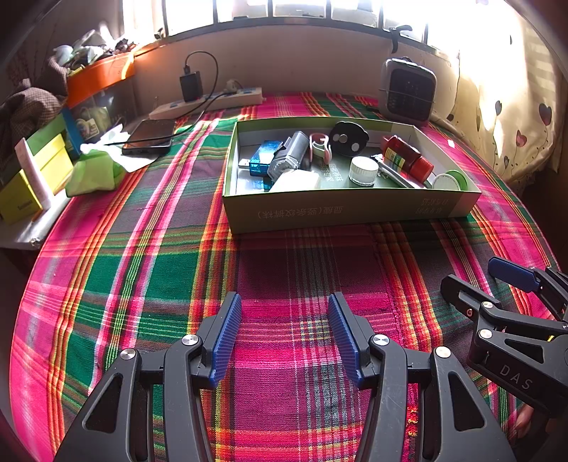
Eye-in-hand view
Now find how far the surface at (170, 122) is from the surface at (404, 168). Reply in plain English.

388 mm or so.

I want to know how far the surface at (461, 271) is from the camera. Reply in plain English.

The camera is 133 mm from the surface at (461, 271).

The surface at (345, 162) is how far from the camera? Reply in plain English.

Somewhere near 221 mm.

